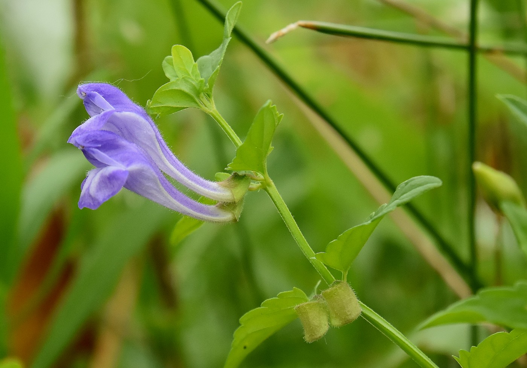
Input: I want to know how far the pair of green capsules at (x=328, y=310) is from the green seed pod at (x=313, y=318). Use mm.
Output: ~2 mm
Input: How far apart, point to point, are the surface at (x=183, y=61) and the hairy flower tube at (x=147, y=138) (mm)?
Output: ~10 mm
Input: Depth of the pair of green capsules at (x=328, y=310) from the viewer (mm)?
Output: ~91 mm
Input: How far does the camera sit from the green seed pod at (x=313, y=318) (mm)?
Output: ~91 mm
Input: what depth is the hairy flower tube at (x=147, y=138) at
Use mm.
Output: ~96 mm
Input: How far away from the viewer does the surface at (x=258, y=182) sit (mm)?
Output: ~95 mm
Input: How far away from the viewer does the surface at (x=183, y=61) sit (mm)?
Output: ~95 mm
